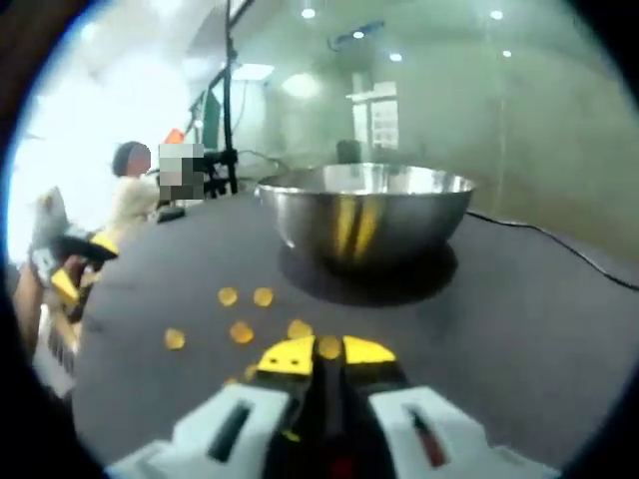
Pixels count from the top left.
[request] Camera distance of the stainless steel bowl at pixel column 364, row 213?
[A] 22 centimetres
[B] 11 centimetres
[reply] B
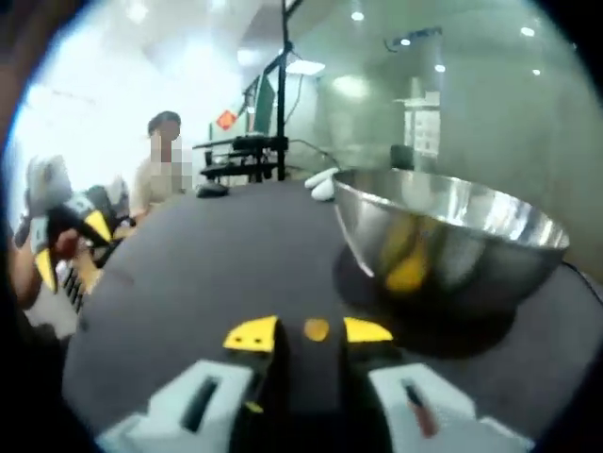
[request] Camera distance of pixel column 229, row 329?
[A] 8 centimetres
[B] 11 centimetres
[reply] B
